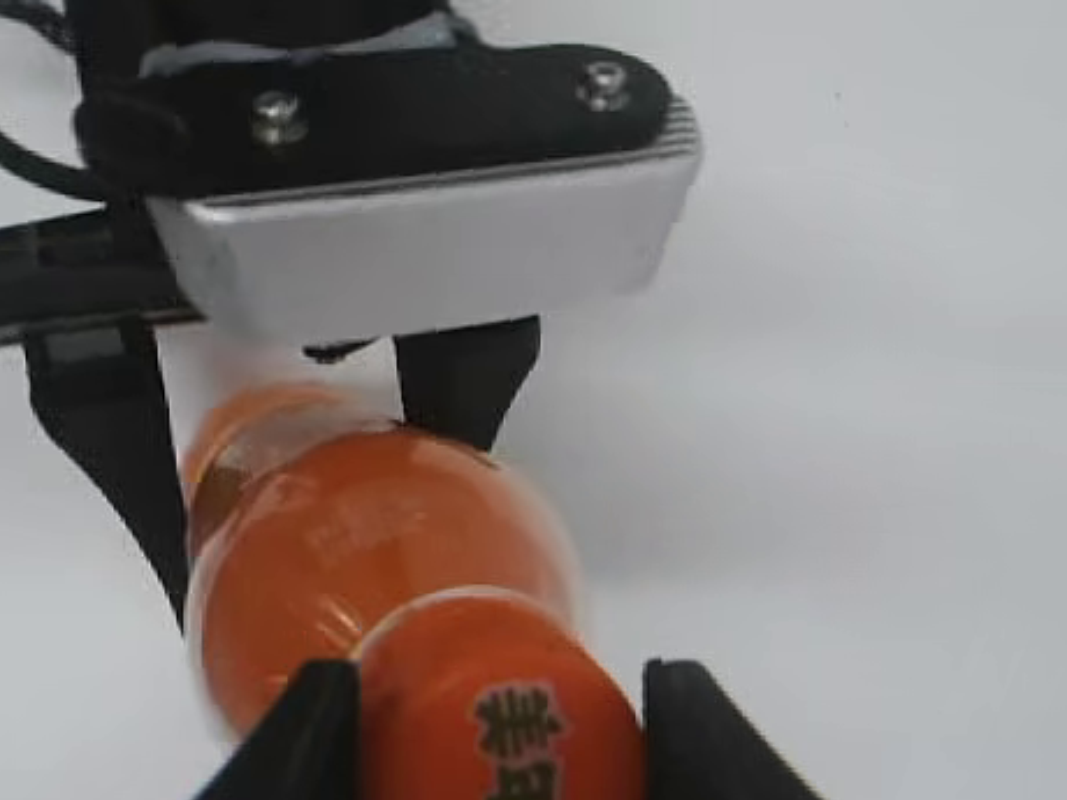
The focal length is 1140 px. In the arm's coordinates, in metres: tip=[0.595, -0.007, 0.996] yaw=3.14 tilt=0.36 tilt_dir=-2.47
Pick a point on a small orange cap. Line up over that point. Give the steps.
Small orange cap: at (502, 743)
Going straight down, the gripper lands at: (504, 752)
Error right in the picture ≈ -0.005 m
Error up in the picture ≈ 0.007 m
Picture right, in the arm's axes = (cos(yaw), sin(yaw)) = (cos(3.14), sin(3.14)) = (-1.000, 0.002)
Picture up, in the arm's axes = (-sin(yaw), cos(yaw)) = (-0.002, -1.000)
Move = error right · picture right + error up · picture up = -0.005 · (-1.000, 0.002) + 0.007 · (-0.002, -1.000) = (0.005, -0.007) m
New position = tip + move = (0.595, -0.007) + (0.005, -0.007) = (0.600, -0.014) m
Length of the move = √(0.005² + (-0.007)²) = 0.009 m
Already lined up (within 0.02 m)? 0.009 < 0.02, so yes
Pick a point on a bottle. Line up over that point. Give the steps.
Bottle: at (363, 539)
Going straight down, the gripper lands at: (504, 752)
Error right in the picture ≈ -0.008 m
Error up in the picture ≈ 0.016 m
Picture right, in the arm's axes = (cos(yaw), sin(yaw)) = (cos(3.14), sin(3.14)) = (-1.000, 0.002)
Picture up, in the arm's axes = (-sin(yaw), cos(yaw)) = (-0.002, -1.000)
Move = error right · picture right + error up · picture up = -0.008 · (-1.000, 0.002) + 0.016 · (-0.002, -1.000) = (0.008, -0.016) m
New position = tip + move = (0.595, -0.007) + (0.008, -0.016) = (0.603, -0.023) m
Length of the move = √(0.008² + (-0.016)²) = 0.018 m
Already lined up (within 0.02 m)? 0.018 < 0.02, so yes
